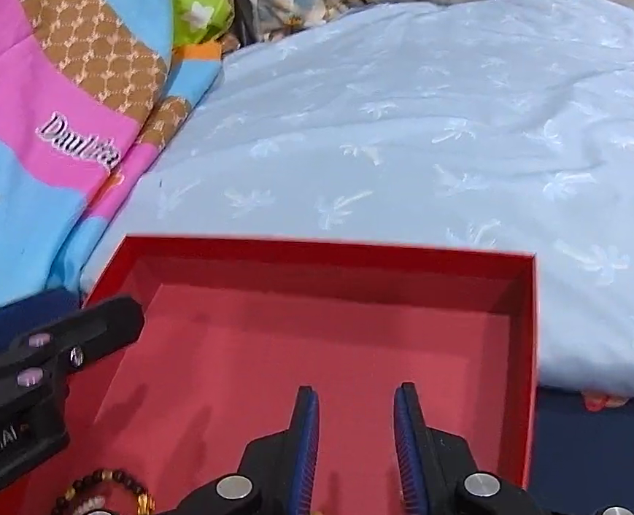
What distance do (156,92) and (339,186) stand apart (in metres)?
0.302

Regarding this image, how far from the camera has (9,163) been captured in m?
0.377

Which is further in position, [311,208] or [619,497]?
[311,208]

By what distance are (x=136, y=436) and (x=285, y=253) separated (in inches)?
5.33

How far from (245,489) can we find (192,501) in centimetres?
1.0

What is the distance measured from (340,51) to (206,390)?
607mm

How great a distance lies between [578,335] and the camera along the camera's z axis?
8.11 inches

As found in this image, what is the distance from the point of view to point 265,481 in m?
0.082

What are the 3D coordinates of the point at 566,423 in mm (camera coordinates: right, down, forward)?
(131, 87, 201)

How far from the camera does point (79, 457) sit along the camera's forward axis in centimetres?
22.8

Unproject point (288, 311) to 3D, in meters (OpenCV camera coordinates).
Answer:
(-0.017, 0.031, 0.261)

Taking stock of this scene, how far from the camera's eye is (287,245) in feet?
0.766

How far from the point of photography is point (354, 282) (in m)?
0.240

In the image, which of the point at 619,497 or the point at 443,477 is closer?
the point at 443,477

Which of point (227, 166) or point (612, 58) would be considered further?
point (612, 58)

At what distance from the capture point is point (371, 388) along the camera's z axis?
0.217 metres

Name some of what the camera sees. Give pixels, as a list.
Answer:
- red tray (525,311)

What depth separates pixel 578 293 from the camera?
226 millimetres
